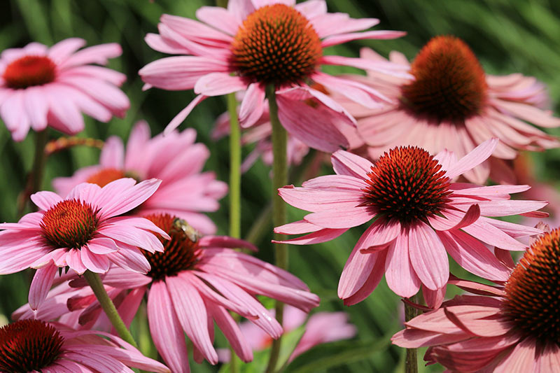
Input: Is the flower head in profile @ (190, 294) nearer to the point the photo was taken from than the orange spiky center cone @ (276, 47)? Format: JSON
Output: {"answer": true}
Input: I need to know which of the green stem @ (234, 169) and the coneflower bloom @ (409, 220) is farther from the camera. Format: JSON
Output: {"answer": "green stem"}
Input: Report the depth value at the magenta petal @ (192, 315). [centimeters] Format: JSON
Output: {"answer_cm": 31.9}
Input: Okay, point (167, 276) versus point (397, 134): which one's closer to the camera? Format: JSON
Output: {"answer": "point (167, 276)"}
